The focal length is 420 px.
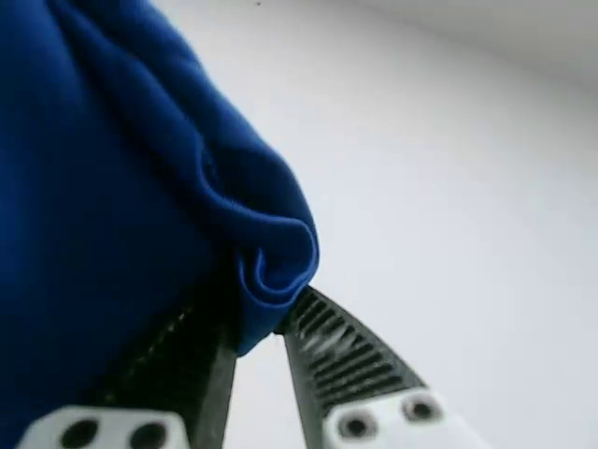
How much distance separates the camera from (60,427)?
0.234 ft

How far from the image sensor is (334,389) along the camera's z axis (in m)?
0.089

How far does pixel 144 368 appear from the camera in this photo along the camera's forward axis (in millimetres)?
93

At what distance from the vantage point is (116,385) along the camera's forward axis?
8.7 centimetres

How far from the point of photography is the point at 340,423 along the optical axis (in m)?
0.076
